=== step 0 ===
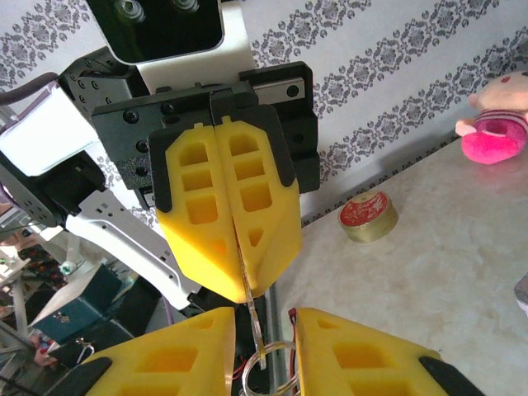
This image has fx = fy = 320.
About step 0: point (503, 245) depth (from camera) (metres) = 0.41
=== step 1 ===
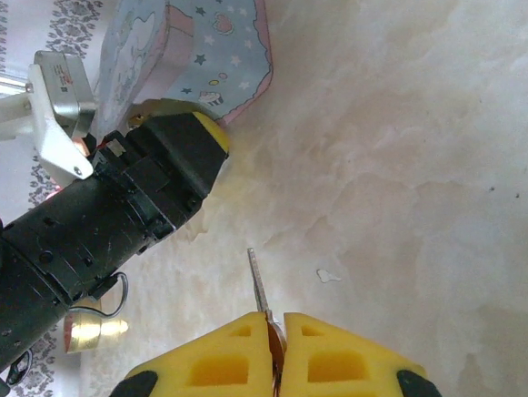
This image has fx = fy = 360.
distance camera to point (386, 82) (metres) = 0.16
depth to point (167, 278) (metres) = 0.36
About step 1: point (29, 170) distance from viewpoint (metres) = 0.78
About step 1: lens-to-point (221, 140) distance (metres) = 0.23
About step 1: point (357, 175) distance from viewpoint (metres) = 0.17
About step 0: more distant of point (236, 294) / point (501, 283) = point (501, 283)
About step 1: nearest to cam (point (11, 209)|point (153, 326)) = point (153, 326)
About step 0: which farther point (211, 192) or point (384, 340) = point (211, 192)
